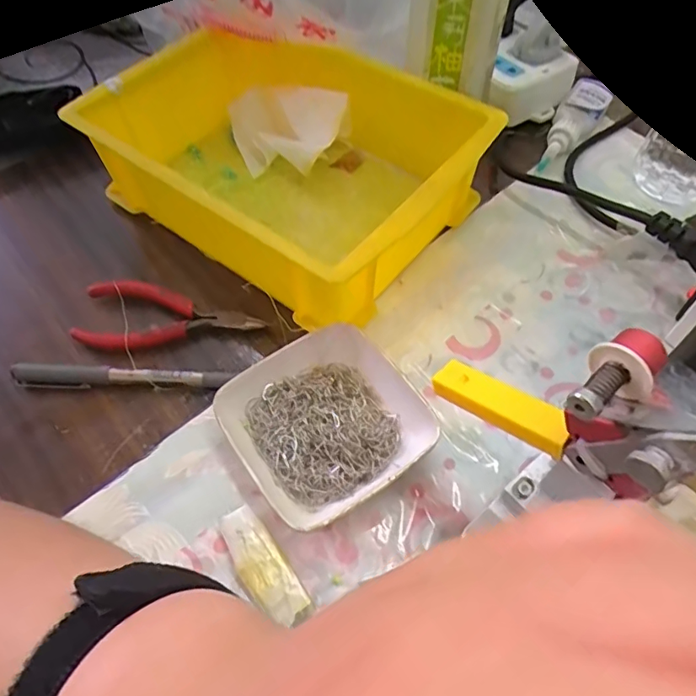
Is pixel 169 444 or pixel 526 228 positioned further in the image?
pixel 526 228

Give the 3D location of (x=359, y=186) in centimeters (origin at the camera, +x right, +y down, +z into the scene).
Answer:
(0.9, -12.2, 40.5)

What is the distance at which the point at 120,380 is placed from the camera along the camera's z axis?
0.319 metres

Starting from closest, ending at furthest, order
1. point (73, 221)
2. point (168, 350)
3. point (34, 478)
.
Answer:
point (34, 478) < point (168, 350) < point (73, 221)

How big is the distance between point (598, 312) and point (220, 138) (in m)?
0.335

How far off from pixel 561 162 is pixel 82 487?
40.3cm

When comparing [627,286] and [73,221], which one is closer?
[627,286]

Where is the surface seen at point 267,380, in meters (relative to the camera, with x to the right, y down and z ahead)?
(-0.046, 0.018, 0.305)

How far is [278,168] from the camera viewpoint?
40.9 centimetres

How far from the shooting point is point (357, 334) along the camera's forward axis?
0.316 metres

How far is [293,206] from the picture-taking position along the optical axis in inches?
15.53

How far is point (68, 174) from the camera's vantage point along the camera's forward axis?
0.424m

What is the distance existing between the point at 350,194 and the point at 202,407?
0.194 metres

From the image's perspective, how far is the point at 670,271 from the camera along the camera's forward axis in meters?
0.355

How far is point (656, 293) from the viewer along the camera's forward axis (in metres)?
0.346

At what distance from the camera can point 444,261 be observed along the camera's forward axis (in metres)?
0.372

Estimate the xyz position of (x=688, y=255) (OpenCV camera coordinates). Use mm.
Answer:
(197, -53, 310)

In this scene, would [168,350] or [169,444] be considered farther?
[168,350]

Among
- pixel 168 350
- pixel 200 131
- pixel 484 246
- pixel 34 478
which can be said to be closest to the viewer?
pixel 34 478

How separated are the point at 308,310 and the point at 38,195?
10.59 inches

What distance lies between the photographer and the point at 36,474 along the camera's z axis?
0.292m

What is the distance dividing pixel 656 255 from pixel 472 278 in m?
0.127

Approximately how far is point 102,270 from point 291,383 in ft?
0.508
